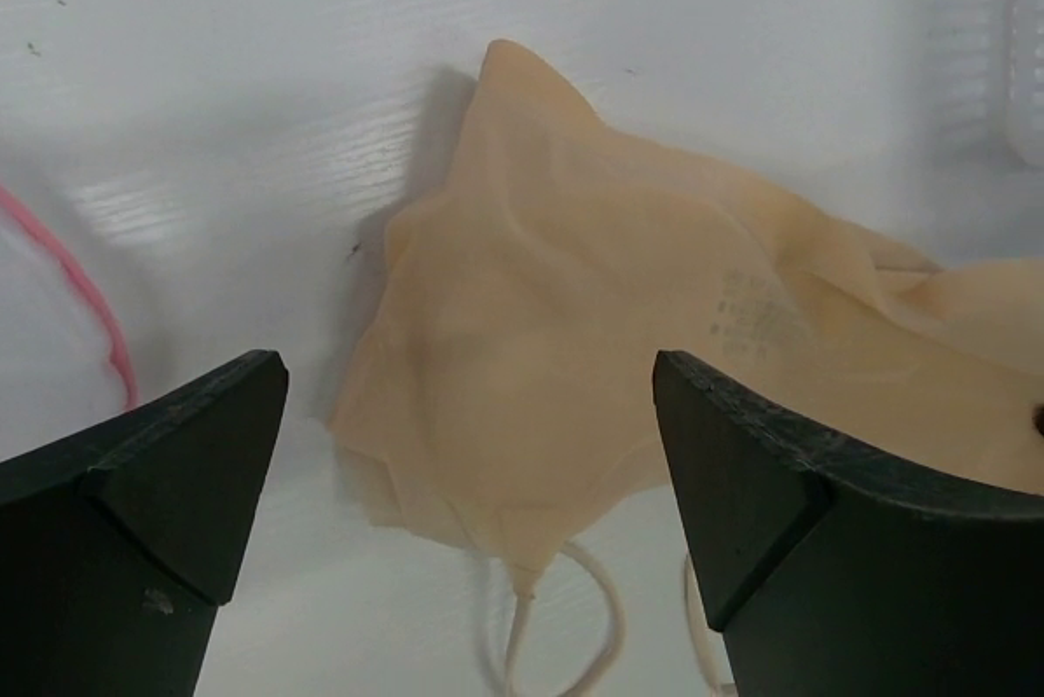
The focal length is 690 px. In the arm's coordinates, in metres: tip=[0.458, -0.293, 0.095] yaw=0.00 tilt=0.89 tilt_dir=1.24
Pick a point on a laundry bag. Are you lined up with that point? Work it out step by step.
Laundry bag: pixel (79, 287)
Where the gripper would land if lowered vertically: (391, 326)
Gap right in the picture: about -0.086 m
Gap up in the picture: about 0.014 m
Picture right, in the arm's axes = (cos(yaw), sin(yaw)) = (cos(0.00), sin(0.00)) = (1.000, 0.000)
Picture up, in the arm's axes = (-sin(yaw), cos(yaw)) = (0.000, 1.000)
Move = gap right * picture right + gap up * picture up = -0.086 * (1.000, 0.000) + 0.014 * (0.000, 1.000) = (-0.086, 0.014) m
Goal = tip + move = (0.458, -0.293) + (-0.086, 0.014) = (0.372, -0.279) m
Distance to move = sqrt((-0.086)^2 + 0.014^2) = 0.087 m
Lined up (within 0.02 m)? 0.087 >= 0.02, so no
